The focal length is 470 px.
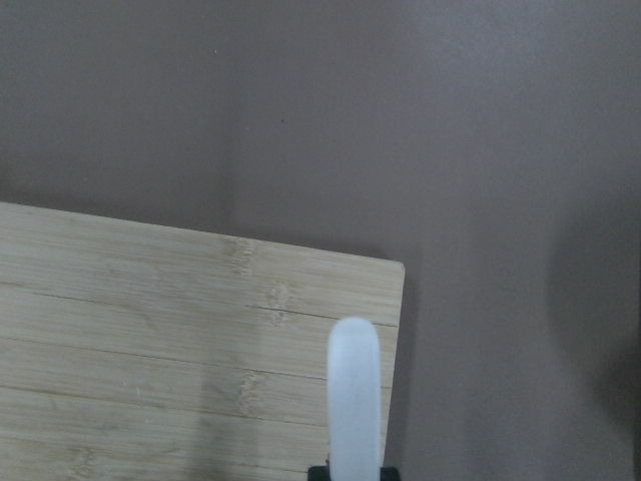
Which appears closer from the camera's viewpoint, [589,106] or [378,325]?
[378,325]

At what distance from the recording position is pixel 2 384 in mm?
218

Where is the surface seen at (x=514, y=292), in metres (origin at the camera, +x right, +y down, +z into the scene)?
(0.110, 0.028, 0.266)

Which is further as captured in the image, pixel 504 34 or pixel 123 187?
pixel 504 34

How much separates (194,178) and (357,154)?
0.300 ft

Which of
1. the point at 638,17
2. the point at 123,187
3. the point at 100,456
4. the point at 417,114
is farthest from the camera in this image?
the point at 638,17

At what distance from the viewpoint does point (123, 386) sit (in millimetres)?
223

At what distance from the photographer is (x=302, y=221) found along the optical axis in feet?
0.845

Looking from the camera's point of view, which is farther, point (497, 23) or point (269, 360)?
point (497, 23)

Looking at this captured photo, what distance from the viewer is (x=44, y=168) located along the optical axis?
0.808 ft

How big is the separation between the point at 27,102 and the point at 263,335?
178 mm

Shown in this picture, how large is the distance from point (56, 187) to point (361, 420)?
20.3 cm

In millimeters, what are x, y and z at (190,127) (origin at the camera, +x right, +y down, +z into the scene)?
(-72, -64, 257)

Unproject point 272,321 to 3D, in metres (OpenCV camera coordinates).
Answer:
(-0.024, 0.039, 0.234)

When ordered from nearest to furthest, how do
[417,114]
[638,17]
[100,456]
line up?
[100,456] < [417,114] < [638,17]

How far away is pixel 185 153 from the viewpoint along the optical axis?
0.837ft

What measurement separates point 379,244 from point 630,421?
0.580 feet

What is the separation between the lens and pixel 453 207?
268mm

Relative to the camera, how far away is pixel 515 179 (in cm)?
27.3

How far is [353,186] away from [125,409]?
0.533 ft

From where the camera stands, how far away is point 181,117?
25.7 cm

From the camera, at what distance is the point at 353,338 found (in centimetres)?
14.5

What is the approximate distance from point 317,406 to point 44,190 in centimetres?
18.1
